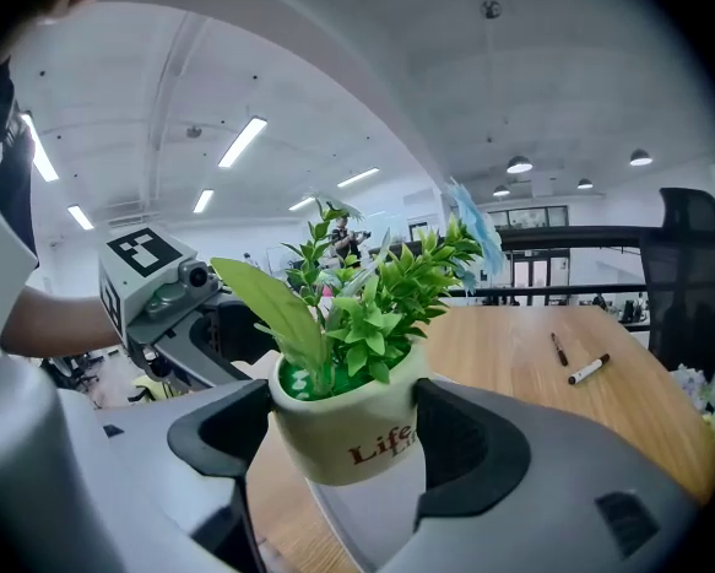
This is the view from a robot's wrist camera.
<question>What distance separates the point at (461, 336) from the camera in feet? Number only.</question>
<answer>1.5</answer>
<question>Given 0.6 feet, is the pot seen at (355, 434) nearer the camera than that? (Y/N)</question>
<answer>Y</answer>
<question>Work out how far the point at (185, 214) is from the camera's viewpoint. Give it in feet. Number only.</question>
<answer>13.5</answer>
